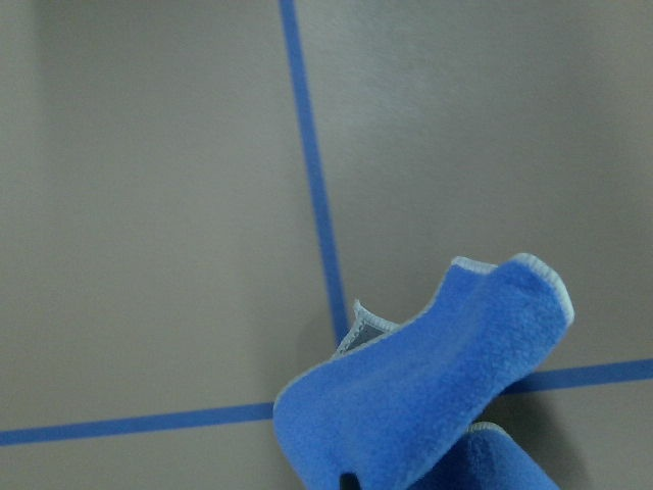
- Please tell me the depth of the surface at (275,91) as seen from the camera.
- approx. 302 millimeters
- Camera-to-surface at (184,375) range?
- approx. 302 millimeters
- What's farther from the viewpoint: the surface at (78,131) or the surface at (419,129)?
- the surface at (78,131)
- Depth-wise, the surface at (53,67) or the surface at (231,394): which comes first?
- the surface at (231,394)
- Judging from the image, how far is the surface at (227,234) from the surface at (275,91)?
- approx. 97 millimeters
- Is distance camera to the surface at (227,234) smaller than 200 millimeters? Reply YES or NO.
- NO
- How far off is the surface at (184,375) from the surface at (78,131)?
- approx. 188 millimeters
